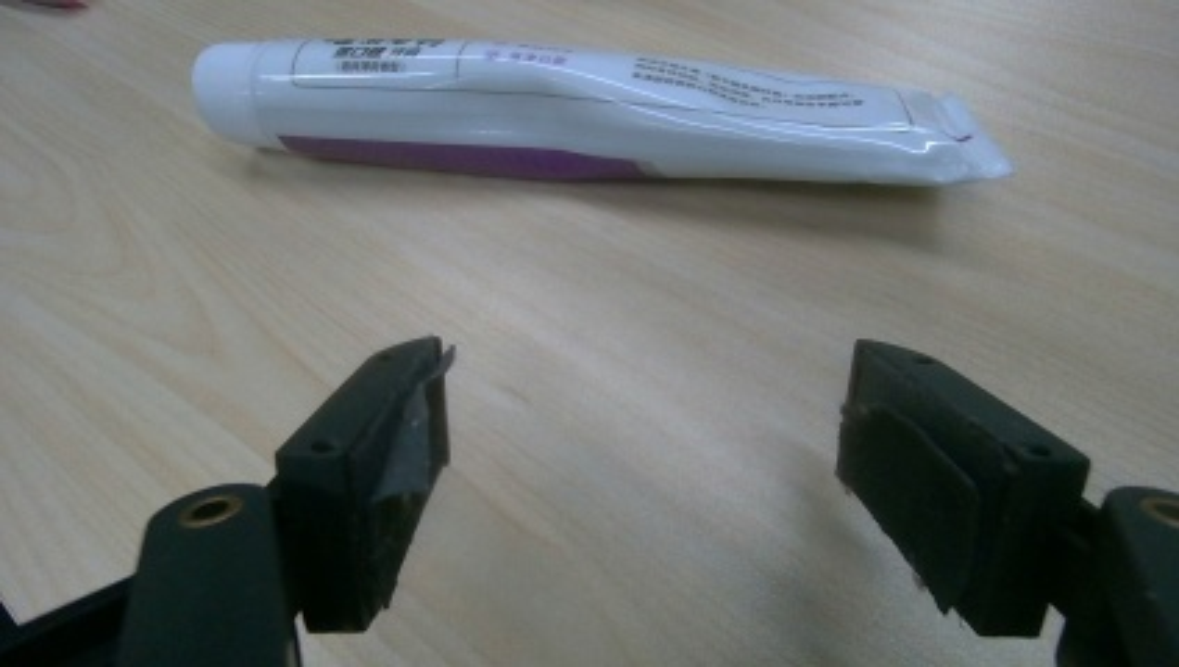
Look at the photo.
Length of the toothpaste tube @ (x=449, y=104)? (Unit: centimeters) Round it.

20cm

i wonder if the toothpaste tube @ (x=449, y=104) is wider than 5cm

no

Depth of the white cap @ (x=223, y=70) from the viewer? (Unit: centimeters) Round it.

16cm

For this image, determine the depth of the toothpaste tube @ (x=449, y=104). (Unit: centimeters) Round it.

15cm

